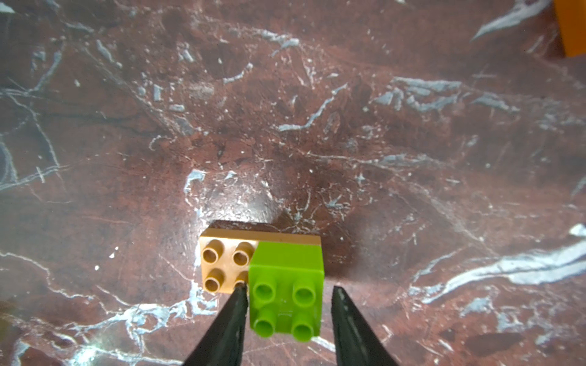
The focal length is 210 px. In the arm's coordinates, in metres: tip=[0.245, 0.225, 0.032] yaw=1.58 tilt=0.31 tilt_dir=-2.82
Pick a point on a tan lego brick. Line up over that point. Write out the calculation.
Tan lego brick: pixel (221, 263)
Spot straight below the gripper: (289, 297)
Error right in the image ≈ -0.037 m
Error up in the image ≈ 0.006 m
Image right, in the arm's axes = (cos(yaw), sin(yaw)) = (cos(1.58), sin(1.58)) = (-0.009, 1.000)
Image up, in the arm's axes = (-sin(yaw), cos(yaw)) = (-1.000, -0.009)
Move = error right · image right + error up · image up = -0.037 · (-0.009, 1.000) + 0.006 · (-1.000, -0.009) = (-0.006, -0.037) m
Target = tip + move = (0.245, 0.225) + (-0.006, -0.037) = (0.239, 0.188) m
Distance to move = √((-0.006)² + (-0.037)²) = 0.037 m
Lined up before moving (within 0.02 m)? 0.037 ≥ 0.02, so no
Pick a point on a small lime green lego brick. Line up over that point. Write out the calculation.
Small lime green lego brick: pixel (287, 285)
Spot straight below the gripper: (289, 297)
Error right in the image ≈ 0.000 m
Error up in the image ≈ 0.010 m
Image right, in the arm's axes = (cos(yaw), sin(yaw)) = (cos(1.58), sin(1.58)) = (-0.009, 1.000)
Image up, in the arm's axes = (-sin(yaw), cos(yaw)) = (-1.000, -0.009)
Move = error right · image right + error up · image up = 0.000 · (-0.009, 1.000) + 0.010 · (-1.000, -0.009) = (-0.010, 0.000) m
Target = tip + move = (0.245, 0.225) + (-0.010, 0.000) = (0.235, 0.225) m
Distance to move = √((-0.010)² + 0.000²) = 0.010 m
Lined up before moving (within 0.02 m)? 0.010 < 0.02, so yes
